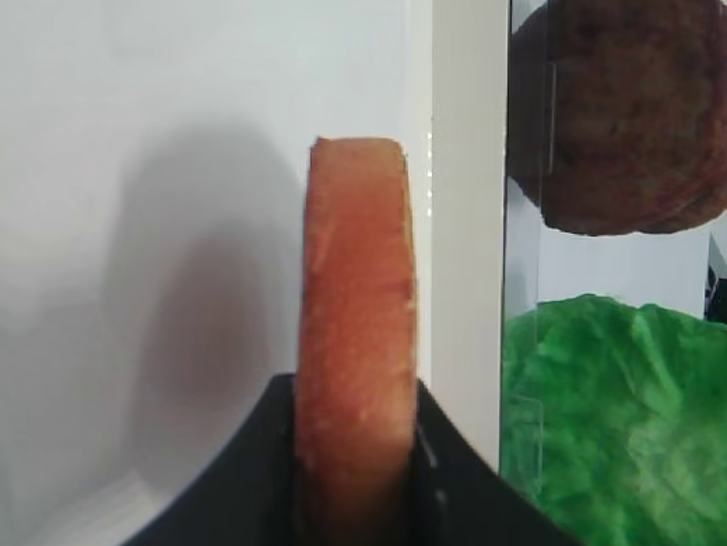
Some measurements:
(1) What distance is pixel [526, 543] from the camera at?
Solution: around 7.1 cm
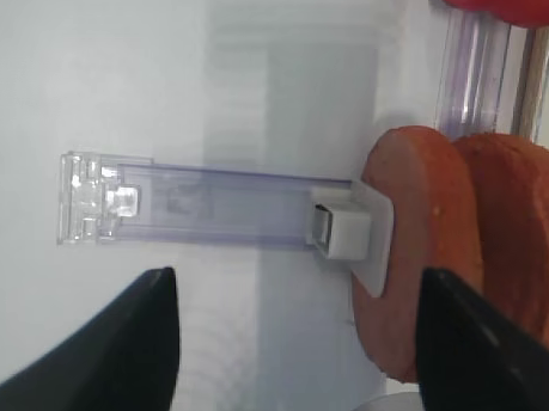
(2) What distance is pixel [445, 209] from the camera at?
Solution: around 17.9 cm
